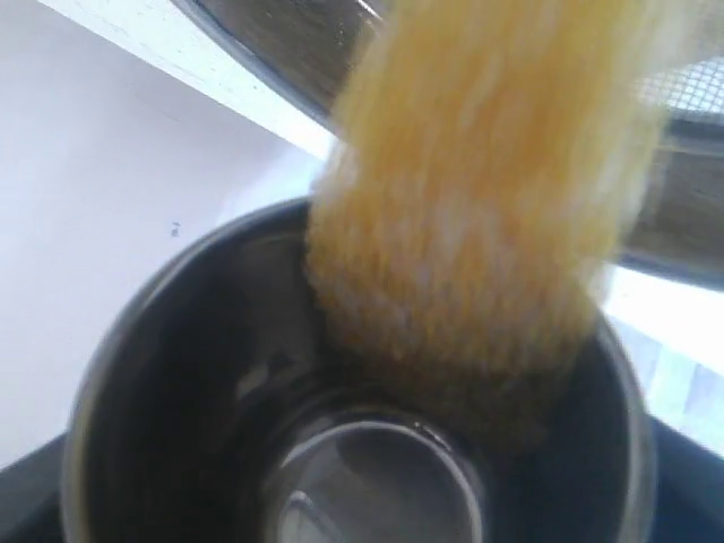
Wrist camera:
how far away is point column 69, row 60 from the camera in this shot I'd say 0.434m.
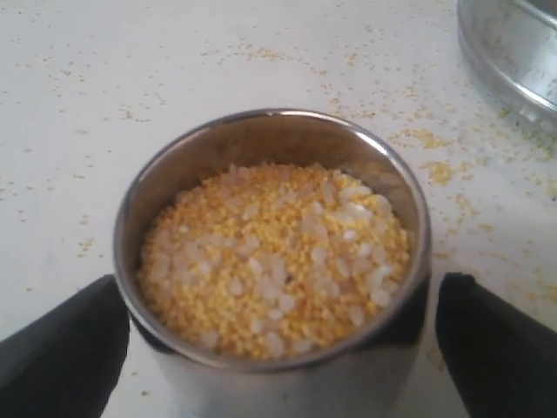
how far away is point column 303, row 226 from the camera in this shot I'd say 0.101m.
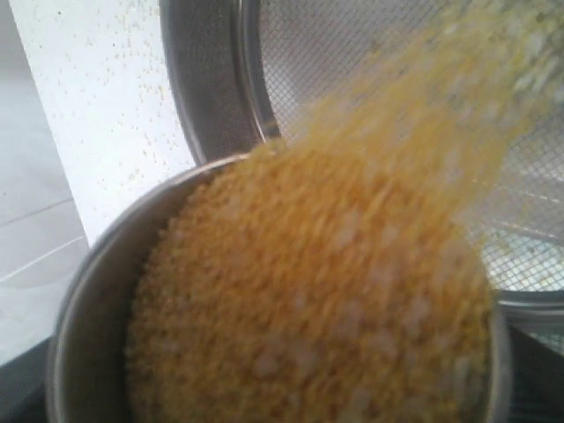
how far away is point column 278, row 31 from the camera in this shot I'd say 0.197m.
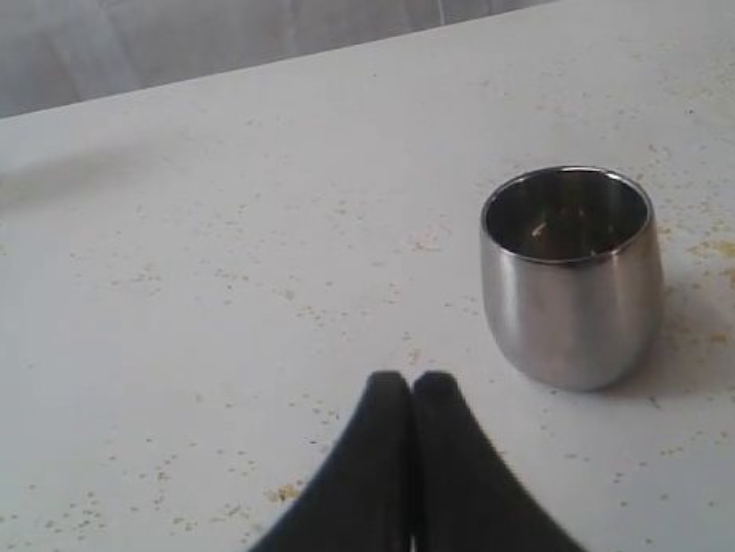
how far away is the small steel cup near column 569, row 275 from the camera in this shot I'd say 0.280m.
